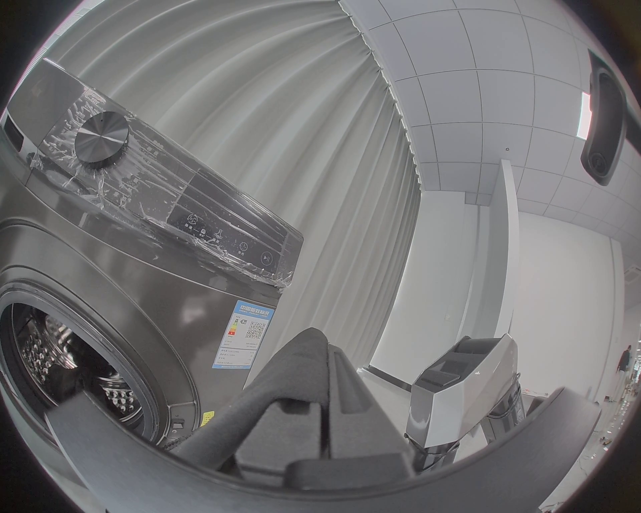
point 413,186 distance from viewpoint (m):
2.13
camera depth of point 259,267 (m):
0.22
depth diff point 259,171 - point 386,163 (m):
-0.75
